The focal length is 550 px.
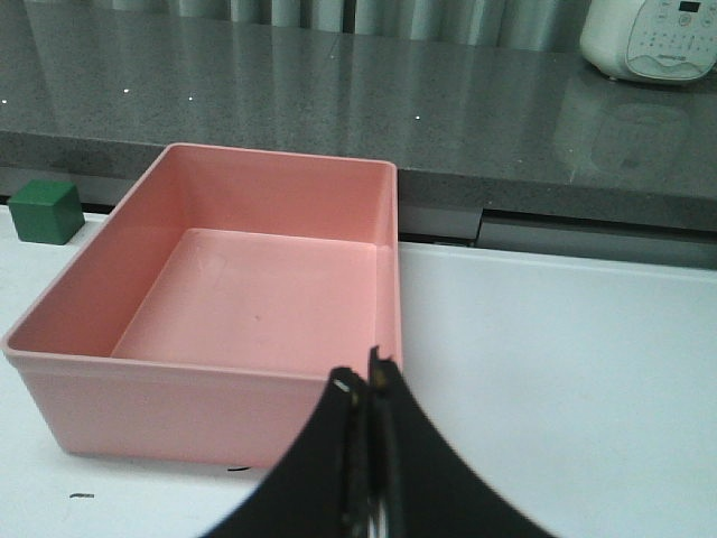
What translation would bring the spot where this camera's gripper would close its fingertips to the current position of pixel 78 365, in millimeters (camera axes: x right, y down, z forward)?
(-164, 32, 208)

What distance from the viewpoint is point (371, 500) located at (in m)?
0.103

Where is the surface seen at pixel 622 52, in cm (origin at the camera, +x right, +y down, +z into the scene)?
(42.9, -32.7, 89.2)

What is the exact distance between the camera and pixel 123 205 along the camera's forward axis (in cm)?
46.8

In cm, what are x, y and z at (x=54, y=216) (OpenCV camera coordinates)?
(-30.8, -4.0, 57.0)

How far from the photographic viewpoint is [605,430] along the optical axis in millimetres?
437

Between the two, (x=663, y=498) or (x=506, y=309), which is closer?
(x=663, y=498)

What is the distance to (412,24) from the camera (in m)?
1.107

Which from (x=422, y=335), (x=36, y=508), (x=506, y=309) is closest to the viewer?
(x=36, y=508)

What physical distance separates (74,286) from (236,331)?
141 millimetres

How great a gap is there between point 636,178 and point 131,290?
53.7 cm

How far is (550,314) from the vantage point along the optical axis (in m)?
0.553

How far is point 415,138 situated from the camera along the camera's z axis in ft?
2.200

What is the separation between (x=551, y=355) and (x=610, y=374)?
0.050 metres

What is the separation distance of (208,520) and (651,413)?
0.353 meters

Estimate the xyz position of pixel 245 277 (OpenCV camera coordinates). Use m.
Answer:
(-0.110, 0.022, 0.558)

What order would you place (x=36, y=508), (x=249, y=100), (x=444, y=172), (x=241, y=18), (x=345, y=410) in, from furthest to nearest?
(x=241, y=18) → (x=249, y=100) → (x=444, y=172) → (x=36, y=508) → (x=345, y=410)

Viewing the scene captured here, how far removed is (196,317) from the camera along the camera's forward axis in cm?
50.1

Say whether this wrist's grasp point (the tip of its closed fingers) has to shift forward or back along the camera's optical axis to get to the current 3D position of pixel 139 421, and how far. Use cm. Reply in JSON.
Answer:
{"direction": "forward", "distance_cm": 23.9}

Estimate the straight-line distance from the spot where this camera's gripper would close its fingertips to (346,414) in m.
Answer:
0.026

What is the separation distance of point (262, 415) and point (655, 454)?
30.0 cm

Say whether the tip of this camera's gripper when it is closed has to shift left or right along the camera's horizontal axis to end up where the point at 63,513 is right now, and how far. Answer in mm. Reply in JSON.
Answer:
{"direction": "left", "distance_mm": 187}

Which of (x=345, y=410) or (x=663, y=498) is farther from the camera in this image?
(x=663, y=498)

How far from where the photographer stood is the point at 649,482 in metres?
0.401

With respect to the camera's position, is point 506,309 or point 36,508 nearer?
point 36,508

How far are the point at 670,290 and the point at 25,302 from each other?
2.138 feet

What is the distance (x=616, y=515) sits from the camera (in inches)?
14.87
